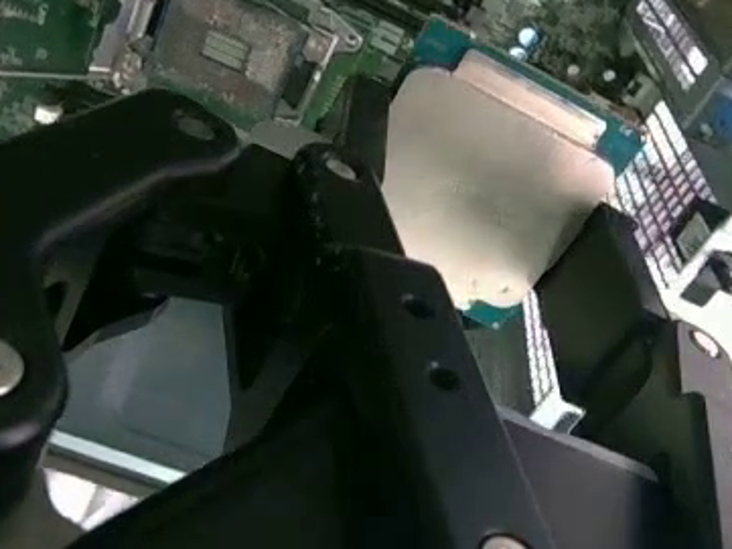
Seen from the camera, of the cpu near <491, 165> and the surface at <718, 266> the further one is the surface at <718, 266>.
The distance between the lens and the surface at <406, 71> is 13.3 cm.
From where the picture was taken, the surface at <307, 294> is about 9.5 cm away.
